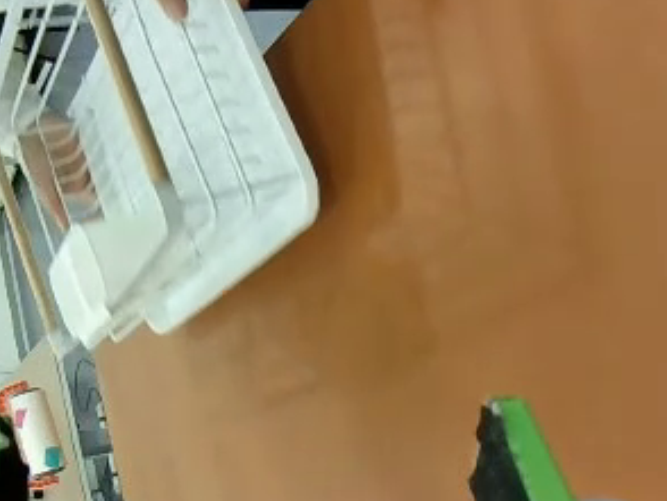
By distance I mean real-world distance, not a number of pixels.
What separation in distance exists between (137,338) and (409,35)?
0.728 m

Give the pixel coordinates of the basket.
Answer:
(157,162)

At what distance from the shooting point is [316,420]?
29.36 inches

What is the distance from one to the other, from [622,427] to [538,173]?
0.162 meters

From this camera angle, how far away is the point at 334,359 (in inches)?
28.09

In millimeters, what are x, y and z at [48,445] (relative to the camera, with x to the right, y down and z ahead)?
(-343, 240, 940)

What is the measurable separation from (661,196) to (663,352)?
8.5 centimetres

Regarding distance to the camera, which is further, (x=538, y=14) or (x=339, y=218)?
(x=339, y=218)

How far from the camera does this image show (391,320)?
0.641 meters

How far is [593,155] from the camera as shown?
458 mm

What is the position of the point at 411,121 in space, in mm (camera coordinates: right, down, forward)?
(58, -95, 600)

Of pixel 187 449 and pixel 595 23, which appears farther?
pixel 187 449

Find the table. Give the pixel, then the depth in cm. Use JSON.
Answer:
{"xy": [600, 125], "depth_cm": 45.3}

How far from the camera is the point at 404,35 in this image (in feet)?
1.967

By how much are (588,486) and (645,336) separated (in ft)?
0.336

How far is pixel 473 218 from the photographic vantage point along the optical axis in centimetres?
55.1

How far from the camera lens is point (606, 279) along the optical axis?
45.6 centimetres

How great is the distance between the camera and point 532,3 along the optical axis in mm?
488

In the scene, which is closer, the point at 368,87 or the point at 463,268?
the point at 463,268
